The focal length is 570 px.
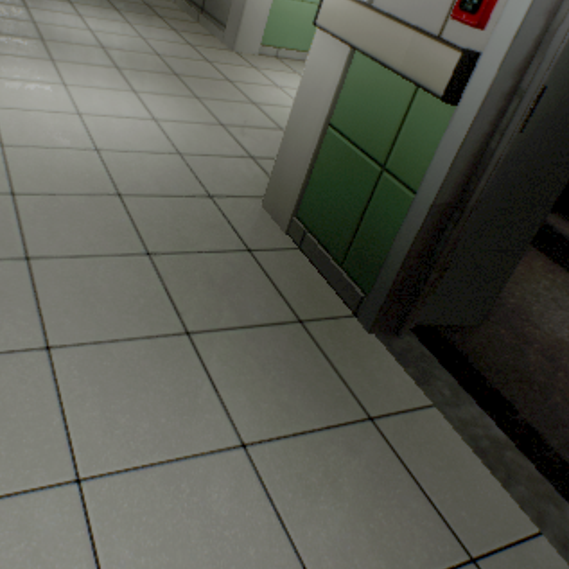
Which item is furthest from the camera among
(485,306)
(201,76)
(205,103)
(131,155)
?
(201,76)

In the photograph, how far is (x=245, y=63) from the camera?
17.9 feet

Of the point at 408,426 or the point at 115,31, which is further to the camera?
the point at 115,31

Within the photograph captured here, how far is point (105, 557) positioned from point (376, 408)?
1060 millimetres

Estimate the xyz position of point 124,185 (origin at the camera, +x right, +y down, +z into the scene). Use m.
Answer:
(-0.83, -0.51, 2.85)

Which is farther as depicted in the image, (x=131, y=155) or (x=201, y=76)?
(x=201, y=76)

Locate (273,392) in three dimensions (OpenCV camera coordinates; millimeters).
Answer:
(-47, 359, 2025)

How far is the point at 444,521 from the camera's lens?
1.83m

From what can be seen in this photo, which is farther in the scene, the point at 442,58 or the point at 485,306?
the point at 485,306

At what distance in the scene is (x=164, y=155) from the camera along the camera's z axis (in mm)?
3269

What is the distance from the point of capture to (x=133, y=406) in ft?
5.84

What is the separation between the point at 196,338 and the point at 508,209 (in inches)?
52.1

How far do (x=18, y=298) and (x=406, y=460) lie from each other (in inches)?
56.3

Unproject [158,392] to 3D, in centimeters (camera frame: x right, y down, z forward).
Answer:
(-41, 34, 186)

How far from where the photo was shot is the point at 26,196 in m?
2.50

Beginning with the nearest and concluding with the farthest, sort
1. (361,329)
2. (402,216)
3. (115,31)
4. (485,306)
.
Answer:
(402,216) < (361,329) < (485,306) < (115,31)

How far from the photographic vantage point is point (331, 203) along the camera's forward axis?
2654 mm

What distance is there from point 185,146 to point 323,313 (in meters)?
1.58

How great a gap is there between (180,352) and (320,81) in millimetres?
1415

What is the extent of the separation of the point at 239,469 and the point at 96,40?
4.30m

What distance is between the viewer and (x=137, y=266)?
234 centimetres

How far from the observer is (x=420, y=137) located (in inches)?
85.6

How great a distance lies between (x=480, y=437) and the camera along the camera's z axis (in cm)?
218
